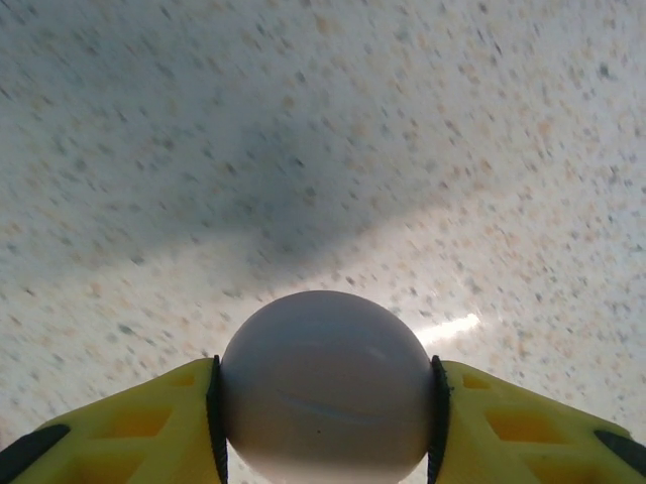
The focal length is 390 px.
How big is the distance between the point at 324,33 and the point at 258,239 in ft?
0.229

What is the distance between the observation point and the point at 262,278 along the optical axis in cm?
13.9

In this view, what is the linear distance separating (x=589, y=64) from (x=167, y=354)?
18.0 centimetres

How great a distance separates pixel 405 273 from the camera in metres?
0.144

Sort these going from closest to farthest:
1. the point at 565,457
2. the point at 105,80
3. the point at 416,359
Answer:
the point at 565,457 → the point at 416,359 → the point at 105,80

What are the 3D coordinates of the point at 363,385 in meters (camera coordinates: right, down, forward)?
(0.008, 0.027, 0.074)

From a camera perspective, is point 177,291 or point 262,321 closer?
point 262,321

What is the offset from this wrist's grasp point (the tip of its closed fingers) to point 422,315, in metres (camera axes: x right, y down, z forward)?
(0.036, -0.006, 0.055)

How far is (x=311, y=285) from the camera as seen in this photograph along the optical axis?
0.465ft

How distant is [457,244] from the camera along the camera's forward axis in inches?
5.64

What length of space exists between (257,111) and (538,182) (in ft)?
0.334

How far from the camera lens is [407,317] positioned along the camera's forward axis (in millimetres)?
148

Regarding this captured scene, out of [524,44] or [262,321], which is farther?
[524,44]

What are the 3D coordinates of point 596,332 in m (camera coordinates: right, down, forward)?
(0.110, 0.037, 0.157)

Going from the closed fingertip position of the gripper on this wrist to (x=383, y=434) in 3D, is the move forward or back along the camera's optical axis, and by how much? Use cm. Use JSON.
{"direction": "back", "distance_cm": 1.9}

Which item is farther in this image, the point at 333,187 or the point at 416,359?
the point at 333,187

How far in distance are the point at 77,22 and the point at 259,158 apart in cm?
6.6

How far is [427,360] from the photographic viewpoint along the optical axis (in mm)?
83

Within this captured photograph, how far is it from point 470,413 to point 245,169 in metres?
0.097

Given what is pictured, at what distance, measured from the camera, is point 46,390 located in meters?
0.141

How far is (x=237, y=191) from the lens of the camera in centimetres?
13.2

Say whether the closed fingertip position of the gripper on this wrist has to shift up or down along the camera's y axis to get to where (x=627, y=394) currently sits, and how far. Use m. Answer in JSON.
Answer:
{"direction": "down", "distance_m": 0.031}

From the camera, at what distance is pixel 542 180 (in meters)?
0.141

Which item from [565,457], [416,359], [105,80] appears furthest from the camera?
[105,80]

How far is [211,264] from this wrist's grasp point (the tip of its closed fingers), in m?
0.065

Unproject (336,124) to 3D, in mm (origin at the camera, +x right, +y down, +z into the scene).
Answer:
(5, -39, 130)

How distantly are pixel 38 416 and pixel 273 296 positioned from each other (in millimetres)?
98
